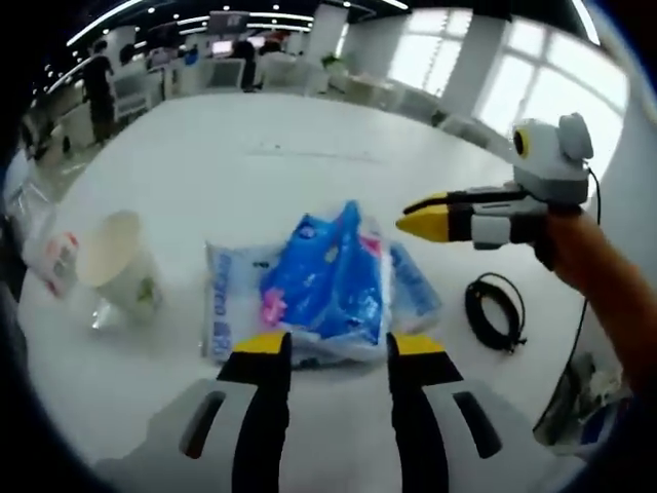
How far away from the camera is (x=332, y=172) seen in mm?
364

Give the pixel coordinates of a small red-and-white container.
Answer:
[56, 263]

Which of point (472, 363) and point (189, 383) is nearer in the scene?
point (189, 383)

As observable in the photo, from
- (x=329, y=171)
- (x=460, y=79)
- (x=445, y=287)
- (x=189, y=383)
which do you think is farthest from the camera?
(x=460, y=79)

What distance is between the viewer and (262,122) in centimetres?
47.3

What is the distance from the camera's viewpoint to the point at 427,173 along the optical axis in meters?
0.484

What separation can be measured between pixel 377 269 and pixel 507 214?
0.391 ft

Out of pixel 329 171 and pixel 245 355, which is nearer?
pixel 245 355

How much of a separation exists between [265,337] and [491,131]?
9.285ft

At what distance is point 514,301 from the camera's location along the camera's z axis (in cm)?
25.7

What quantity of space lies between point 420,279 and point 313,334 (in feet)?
0.409

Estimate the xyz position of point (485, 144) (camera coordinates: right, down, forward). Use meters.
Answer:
(1.740, -1.134, 1.942)

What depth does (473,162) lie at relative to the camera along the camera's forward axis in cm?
77.2

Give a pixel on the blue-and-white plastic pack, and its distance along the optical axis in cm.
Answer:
[318,282], 16.6 cm

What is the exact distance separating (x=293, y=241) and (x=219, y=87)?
215.6 centimetres

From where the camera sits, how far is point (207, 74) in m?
1.283

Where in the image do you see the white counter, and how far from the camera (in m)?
(308, 154), 0.391 m

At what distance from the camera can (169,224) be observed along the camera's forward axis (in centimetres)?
20.7

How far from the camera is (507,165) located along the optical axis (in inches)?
49.34

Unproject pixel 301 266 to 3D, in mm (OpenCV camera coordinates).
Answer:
(-29, 21, 176)
